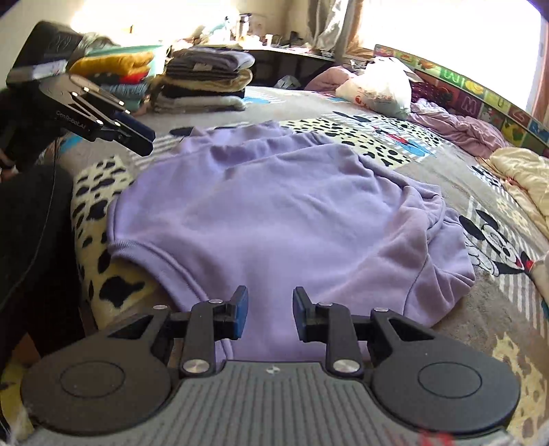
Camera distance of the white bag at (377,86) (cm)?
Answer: Somewhere near 96.4 cm.
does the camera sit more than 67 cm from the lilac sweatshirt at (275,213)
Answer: No
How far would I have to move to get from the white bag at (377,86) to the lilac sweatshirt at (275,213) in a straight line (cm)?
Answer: Just about 105.2 cm.
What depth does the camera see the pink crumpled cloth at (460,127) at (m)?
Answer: Looks like 0.942 m.
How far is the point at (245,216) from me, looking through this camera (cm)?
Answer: I'd say 28.1 cm.
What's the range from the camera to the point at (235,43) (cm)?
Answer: It's 117.2 cm away.
